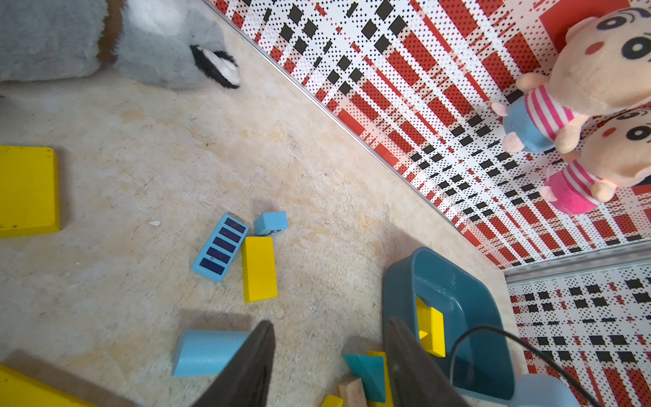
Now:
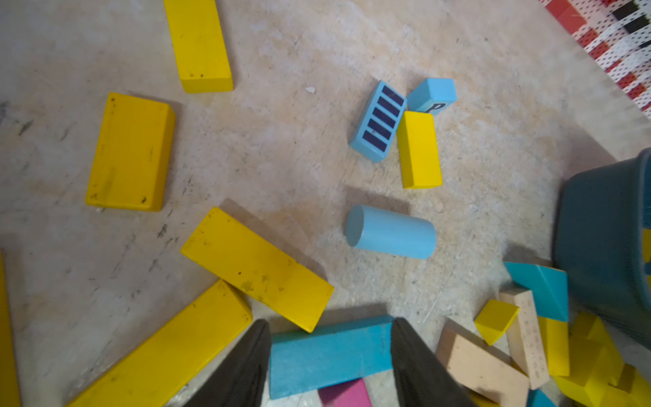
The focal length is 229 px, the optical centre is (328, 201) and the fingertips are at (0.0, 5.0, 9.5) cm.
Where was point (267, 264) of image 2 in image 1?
out of view
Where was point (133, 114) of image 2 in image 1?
out of view
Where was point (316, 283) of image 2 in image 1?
out of view
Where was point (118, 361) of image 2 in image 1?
out of view
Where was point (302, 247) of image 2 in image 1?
[115, 387]
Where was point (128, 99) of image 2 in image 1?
out of view
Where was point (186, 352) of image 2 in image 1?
out of view
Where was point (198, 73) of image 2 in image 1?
[10, 225]
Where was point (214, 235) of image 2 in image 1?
out of view
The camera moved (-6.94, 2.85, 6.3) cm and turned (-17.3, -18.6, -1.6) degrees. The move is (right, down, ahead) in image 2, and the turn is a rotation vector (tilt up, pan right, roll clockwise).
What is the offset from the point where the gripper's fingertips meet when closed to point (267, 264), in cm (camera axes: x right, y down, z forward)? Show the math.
Match in image 1: out of view, so can't triangulate
Depth by eye ~ 13.9 cm
Right of the camera ~ -3.7 cm
Down from the camera ~ 3.6 cm
Offset = (right, down, depth) - fingertips = (-3.7, 3.6, 13.9) - (0.0, 5.0, 9.5) = (-3.7, -1.4, 4.4) cm
Between the fingers? no
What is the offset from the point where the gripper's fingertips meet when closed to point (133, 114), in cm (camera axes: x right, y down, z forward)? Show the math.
Match in image 1: out of view, so can't triangulate
Depth by eye ~ 12.8 cm
Right of the camera ~ -10.9 cm
Down from the camera ~ -4.5 cm
Offset = (right, down, depth) - fingertips = (-10.9, -4.5, 12.8) - (0.0, 5.0, 9.5) = (-10.9, -9.5, 3.3) cm
Between the fingers? no
